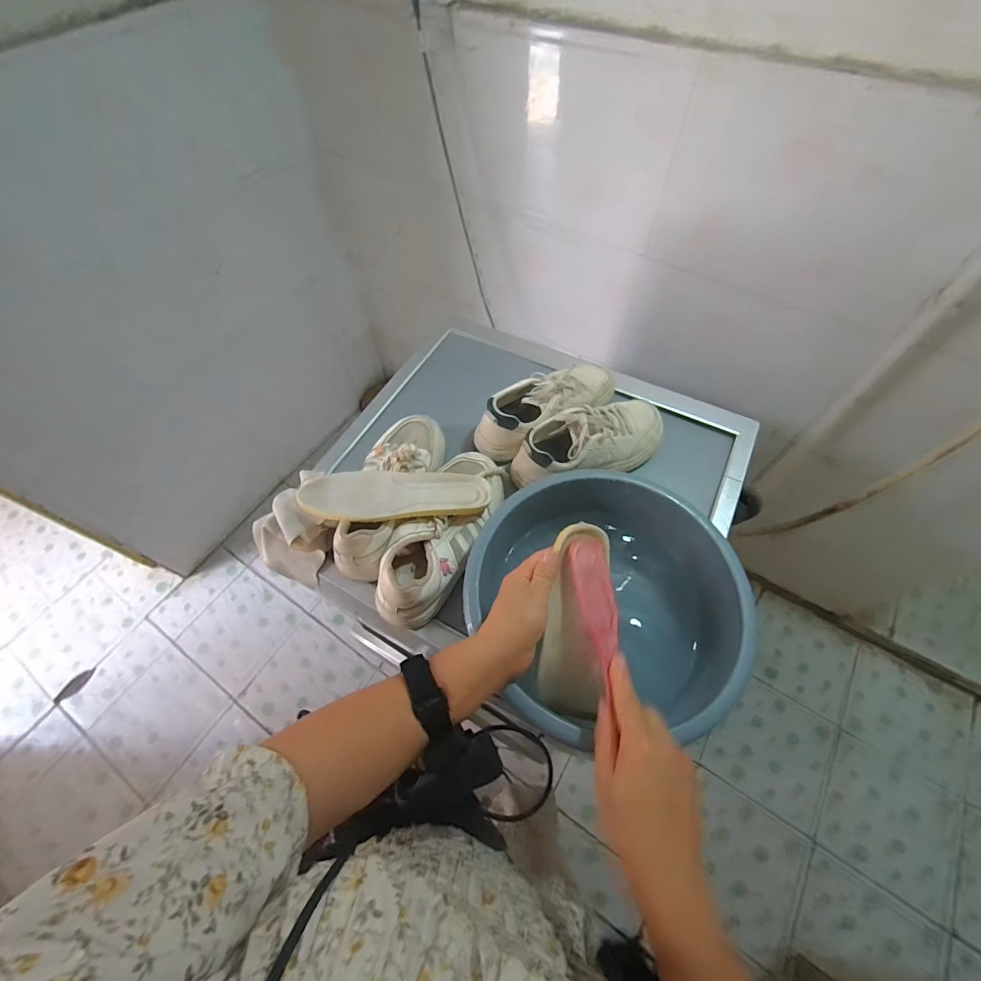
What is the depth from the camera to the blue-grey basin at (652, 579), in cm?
50.7
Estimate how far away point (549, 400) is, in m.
0.62
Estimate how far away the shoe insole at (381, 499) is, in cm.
54.8
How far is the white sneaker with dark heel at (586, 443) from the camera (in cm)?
62.5
